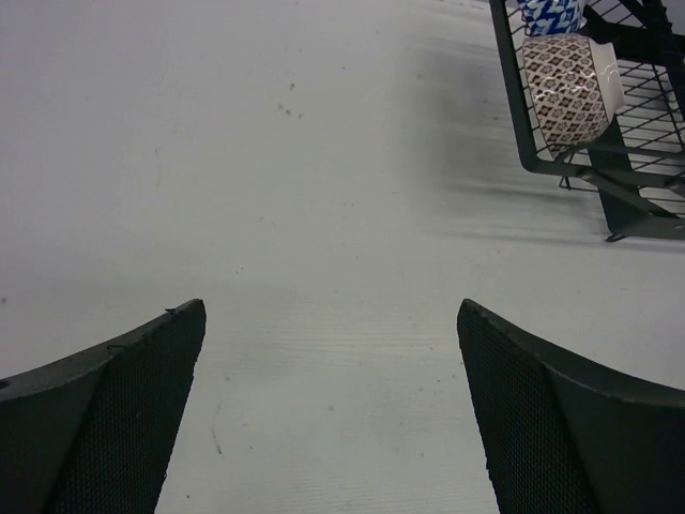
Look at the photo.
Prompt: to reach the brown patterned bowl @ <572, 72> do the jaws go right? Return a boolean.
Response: True

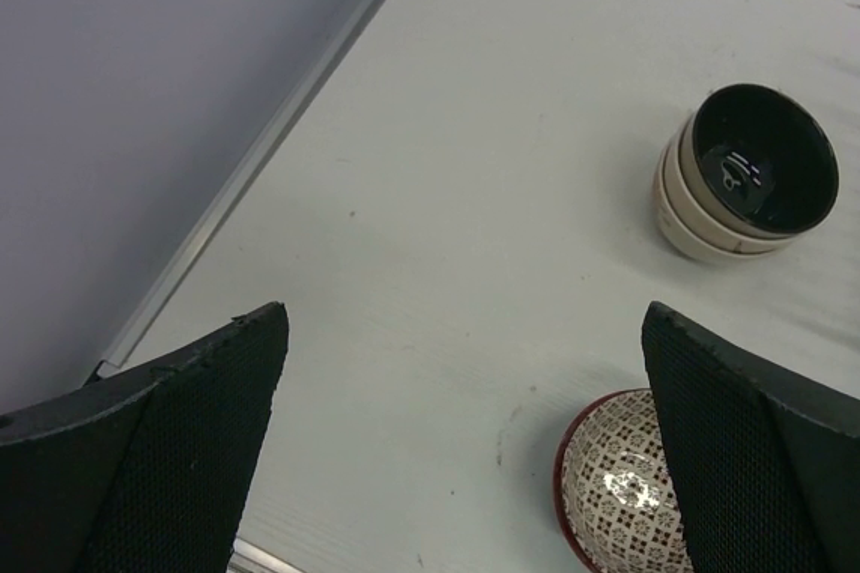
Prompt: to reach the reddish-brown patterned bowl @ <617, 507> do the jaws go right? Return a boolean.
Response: True

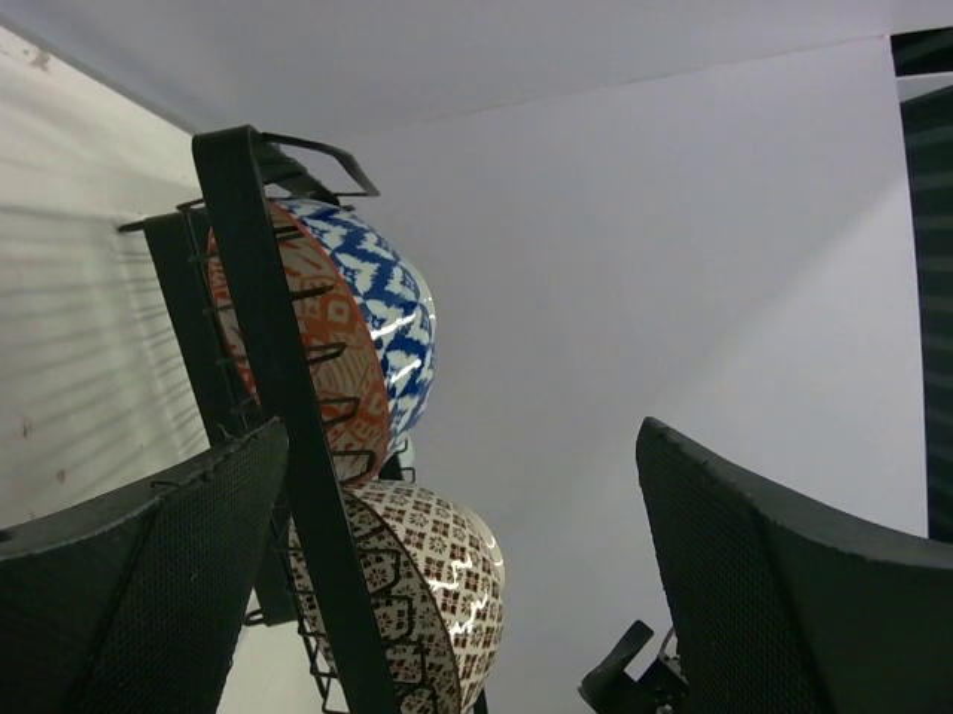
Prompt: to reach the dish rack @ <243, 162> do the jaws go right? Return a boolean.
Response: False

